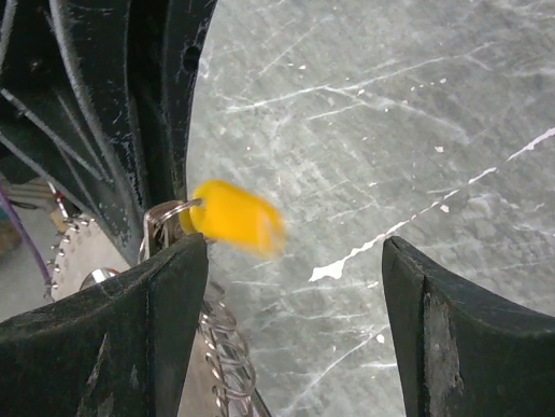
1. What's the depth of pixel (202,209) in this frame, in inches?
6.4in from the camera.
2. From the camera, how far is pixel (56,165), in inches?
Close to 6.5in.
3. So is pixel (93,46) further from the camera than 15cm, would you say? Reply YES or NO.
NO
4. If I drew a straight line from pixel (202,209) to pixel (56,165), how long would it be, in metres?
I get 0.058m.
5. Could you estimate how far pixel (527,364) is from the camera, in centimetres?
It's about 5.2cm away.
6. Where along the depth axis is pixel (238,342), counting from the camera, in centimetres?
Around 16.0cm.
